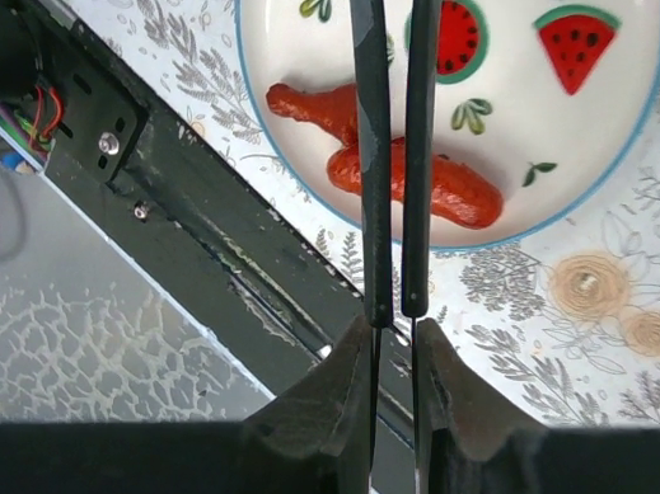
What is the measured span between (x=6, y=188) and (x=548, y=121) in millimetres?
416

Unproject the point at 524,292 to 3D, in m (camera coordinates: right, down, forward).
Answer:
(0.109, 0.026, 0.298)

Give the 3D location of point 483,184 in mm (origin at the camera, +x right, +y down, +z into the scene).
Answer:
(74, -30, 258)

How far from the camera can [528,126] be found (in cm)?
25.6

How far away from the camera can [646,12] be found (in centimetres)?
21.0

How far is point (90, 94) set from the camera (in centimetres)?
37.5

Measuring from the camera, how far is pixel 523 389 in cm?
32.2

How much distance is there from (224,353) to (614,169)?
30.1cm

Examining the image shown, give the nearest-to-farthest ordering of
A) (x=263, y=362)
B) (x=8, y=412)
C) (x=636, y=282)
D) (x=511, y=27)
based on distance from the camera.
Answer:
(x=511, y=27), (x=636, y=282), (x=263, y=362), (x=8, y=412)

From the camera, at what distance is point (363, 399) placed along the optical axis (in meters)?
0.09

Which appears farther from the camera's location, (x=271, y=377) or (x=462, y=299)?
(x=271, y=377)

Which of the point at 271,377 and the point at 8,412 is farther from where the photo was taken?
the point at 8,412

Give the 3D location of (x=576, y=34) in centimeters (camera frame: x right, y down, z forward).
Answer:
(10.9, -9.4, 23.2)

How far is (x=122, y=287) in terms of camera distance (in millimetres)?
448

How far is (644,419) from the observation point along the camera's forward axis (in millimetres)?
293

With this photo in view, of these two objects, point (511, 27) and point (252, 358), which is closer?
point (511, 27)

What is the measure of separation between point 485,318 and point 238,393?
0.21 metres

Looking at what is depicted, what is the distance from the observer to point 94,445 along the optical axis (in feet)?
0.12

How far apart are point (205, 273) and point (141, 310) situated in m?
0.08

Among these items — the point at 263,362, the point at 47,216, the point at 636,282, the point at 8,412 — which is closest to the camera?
the point at 636,282

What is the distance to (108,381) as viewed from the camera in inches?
20.07

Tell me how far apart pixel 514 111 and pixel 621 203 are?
0.07m

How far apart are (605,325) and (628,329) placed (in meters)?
0.01
